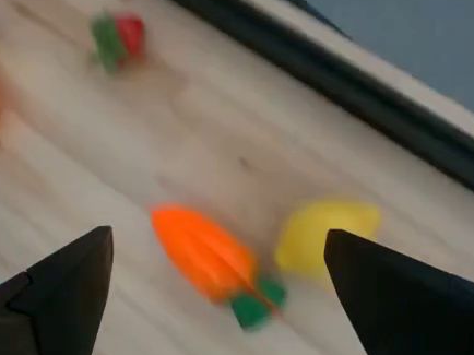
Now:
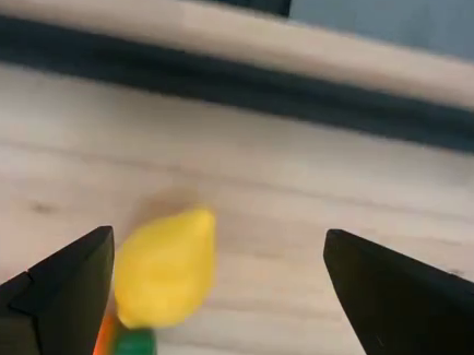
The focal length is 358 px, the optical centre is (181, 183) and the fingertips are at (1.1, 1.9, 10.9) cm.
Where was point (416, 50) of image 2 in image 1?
out of view
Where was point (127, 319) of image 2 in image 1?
[284, 262]
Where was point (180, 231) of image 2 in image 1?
[354, 208]
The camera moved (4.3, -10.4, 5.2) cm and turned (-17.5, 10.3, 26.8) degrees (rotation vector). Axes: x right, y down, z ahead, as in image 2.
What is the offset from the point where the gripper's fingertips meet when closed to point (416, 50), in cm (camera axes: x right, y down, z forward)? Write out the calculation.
In image 1: out of view, so can't triangulate
Estimated depth ≈ 16.2 cm
Right of the camera ≈ 10.8 cm
Down from the camera ≈ -6.1 cm
Offset = (right, down, depth) - fingertips = (10.8, -6.1, 16.2) - (1.1, 1.9, 10.9) = (9.7, -8.0, 5.3) cm
If I closed now, would that point be between the fingertips? no
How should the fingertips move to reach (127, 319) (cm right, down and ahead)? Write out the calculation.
In image 1: (284, 262)
Lens distortion: small
Corrected for the turn = (284, 262) rotated by (17.5, -10.3, -26.8) degrees = (217, 116)
Shift in y = 116 - 319 = -203 px
Pixels from centre = 116 - 183 = -67 px
Depth = (focal length · move down - pixels from centre · move ahead) / shift = (358 · (-10.4) - (-67) · 5.2) / (-203) = (-3723.2 - (-348.4)) / (-203) = -3374.8 / (-203) = 16.6 cm
Right of the camera = (x - centre x) · depth / focal length = (127 - 181) · 16.6 / 358 = -2.5 cm
Down from the camera = (y - centre y) · depth / focal length = (319 - 183) · 16.6 / 358 = 6.3 cm
Offset = (right, down, depth) - fingertips = (-2.5, 6.3, 16.6) - (1.1, 1.9, 10.9) = (-3.6, 4.4, 5.7) cm
If I closed now, would that point be between the fingertips? no
